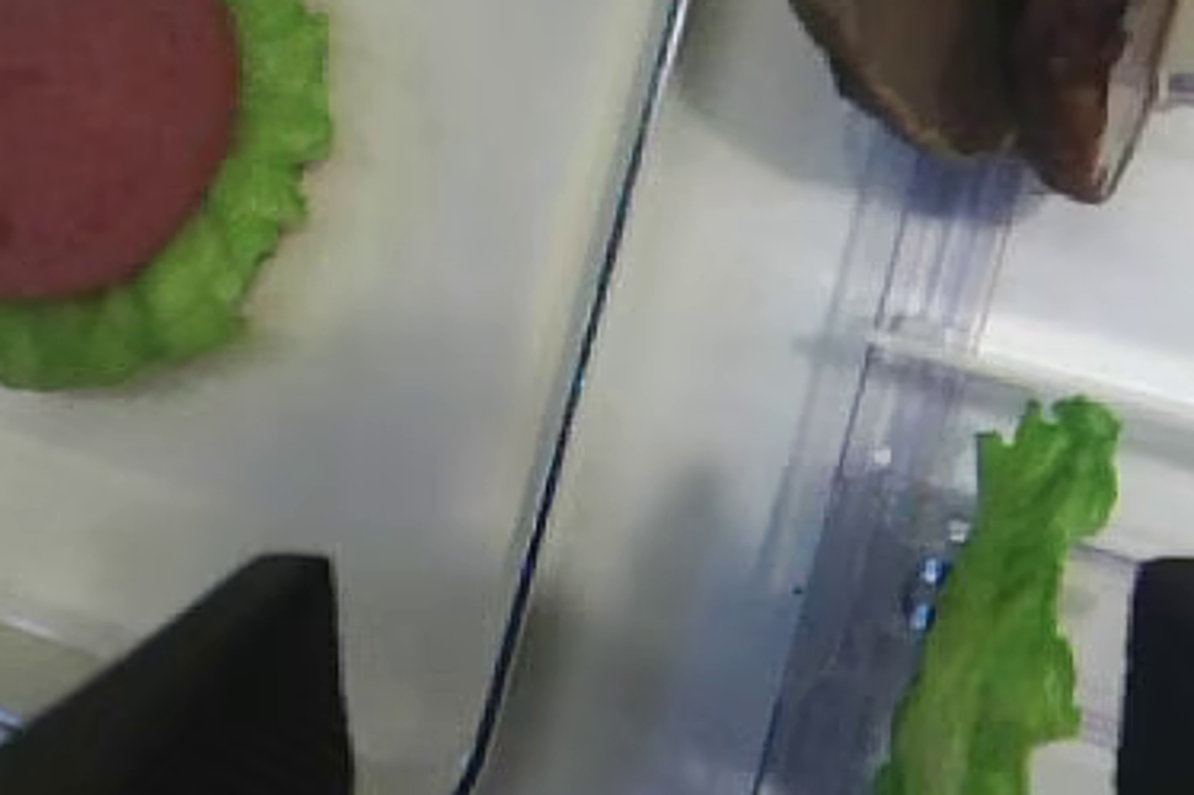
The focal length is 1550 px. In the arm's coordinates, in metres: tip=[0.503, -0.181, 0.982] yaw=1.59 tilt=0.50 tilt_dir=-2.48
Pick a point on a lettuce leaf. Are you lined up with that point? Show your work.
Lettuce leaf: at (173, 314)
Spot straight below the gripper: (982, 492)
Error right in the picture ≈ -0.159 m
Error up in the picture ≈ 0.028 m
Picture right, in the arm's axes = (cos(yaw), sin(yaw)) = (cos(1.59), sin(1.59)) = (-0.019, 1.000)
Picture up, in the arm's axes = (-sin(yaw), cos(yaw)) = (-1.000, -0.019)
Move = error right · picture right + error up · picture up = -0.159 · (-0.019, 1.000) + 0.028 · (-1.000, -0.019) = (-0.025, -0.160) m
New position = tip + move = (0.503, -0.181) + (-0.025, -0.160) = (0.478, -0.341) m
Length of the move = √((-0.025)² + (-0.160)²) = 0.162 m
Lined up (within 0.02 m)? 0.162 ≥ 0.02, so no
